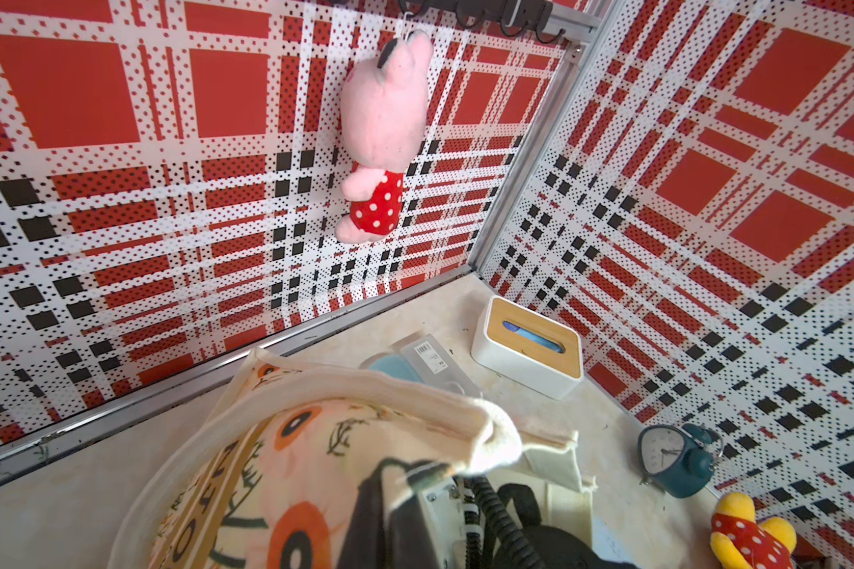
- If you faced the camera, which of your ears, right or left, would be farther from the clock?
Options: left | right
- right
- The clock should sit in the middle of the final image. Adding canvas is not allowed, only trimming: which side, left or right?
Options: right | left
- left
